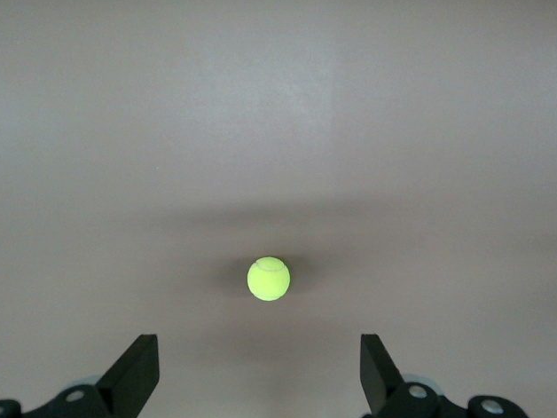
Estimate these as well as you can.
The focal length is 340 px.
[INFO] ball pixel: (x=269, y=279)
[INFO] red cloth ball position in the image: Not in frame.
